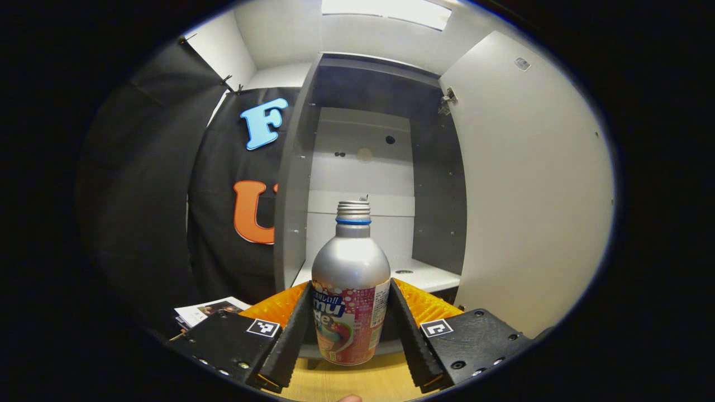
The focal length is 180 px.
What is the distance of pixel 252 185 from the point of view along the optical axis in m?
0.66

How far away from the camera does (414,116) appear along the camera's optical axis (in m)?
0.56

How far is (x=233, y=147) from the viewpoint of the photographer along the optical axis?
673 millimetres

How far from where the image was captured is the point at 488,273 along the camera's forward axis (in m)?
0.23

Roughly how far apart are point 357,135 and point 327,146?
11.2 centimetres

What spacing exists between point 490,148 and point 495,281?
0.877ft

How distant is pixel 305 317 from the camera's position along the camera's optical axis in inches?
3.79

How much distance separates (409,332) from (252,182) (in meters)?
0.77

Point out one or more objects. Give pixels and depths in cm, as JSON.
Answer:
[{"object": "upright bottle", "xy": [351, 290], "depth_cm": 9.8}, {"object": "grey cabinet", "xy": [357, 167], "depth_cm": 55.0}]

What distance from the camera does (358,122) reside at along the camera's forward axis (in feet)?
1.89

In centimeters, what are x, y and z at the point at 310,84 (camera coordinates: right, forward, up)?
(-8.7, 26.7, 25.8)

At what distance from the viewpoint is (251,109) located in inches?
28.62

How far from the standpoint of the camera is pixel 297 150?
0.28 meters

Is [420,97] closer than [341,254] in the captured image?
No

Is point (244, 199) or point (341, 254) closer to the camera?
point (341, 254)

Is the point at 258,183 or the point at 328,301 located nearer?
the point at 328,301

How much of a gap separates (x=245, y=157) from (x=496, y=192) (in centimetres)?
89.2

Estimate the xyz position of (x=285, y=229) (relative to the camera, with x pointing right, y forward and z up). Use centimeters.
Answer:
(-10.1, 24.2, -4.5)
